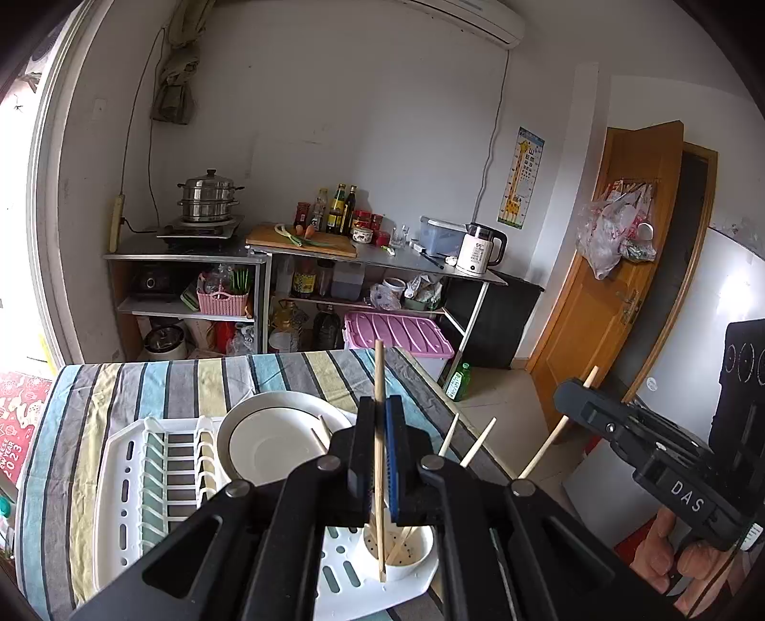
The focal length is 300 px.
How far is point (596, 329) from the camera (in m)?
1.324
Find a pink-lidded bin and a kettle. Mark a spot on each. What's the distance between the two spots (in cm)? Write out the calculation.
Pink-lidded bin: pixel (396, 334), depth ≈ 150.0 cm
Kettle: pixel (478, 249), depth ≈ 125.8 cm
Difference across the image ≈ 53.7 cm
Depth difference = 150.0 - 125.8 = 24.2 cm
Total distance = √(difference across the image² + depth difference²) = √(53.7² + 24.2²) = 58.9 cm
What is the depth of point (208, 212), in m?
1.002
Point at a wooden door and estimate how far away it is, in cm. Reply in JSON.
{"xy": [617, 286], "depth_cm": 117.8}
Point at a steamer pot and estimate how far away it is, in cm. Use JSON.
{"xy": [207, 196], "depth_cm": 96.5}
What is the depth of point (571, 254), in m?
1.675
